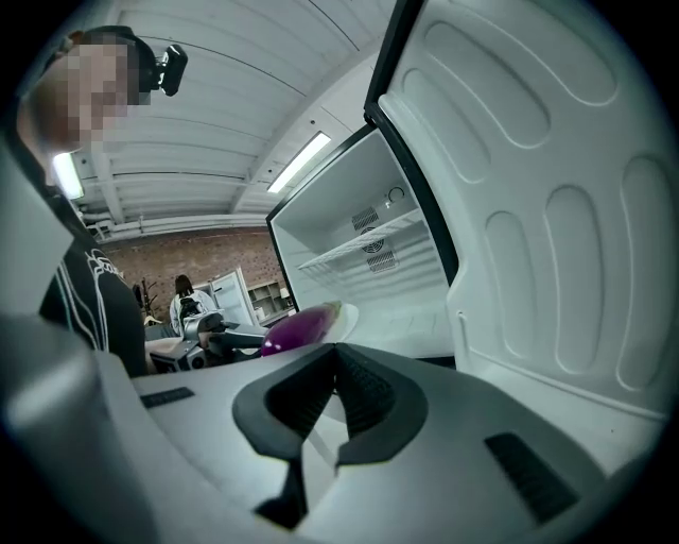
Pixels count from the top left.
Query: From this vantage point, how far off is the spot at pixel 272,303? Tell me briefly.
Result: Close to 298.9 cm.
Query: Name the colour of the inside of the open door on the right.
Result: White
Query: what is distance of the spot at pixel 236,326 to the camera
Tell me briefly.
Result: Maybe 21.9 cm.
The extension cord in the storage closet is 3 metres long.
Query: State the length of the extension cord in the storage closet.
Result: 3 metres
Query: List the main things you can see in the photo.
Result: An open refrigerator, a purple eggplant, gripper jaws, people, ceiling lights and a brick wall are in view.
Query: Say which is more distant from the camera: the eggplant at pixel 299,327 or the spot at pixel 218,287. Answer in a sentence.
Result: That's the spot at pixel 218,287.
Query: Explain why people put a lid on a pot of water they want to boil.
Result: A lid traps heat and steam, so the water boils faster.
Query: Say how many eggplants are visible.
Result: One eggplant
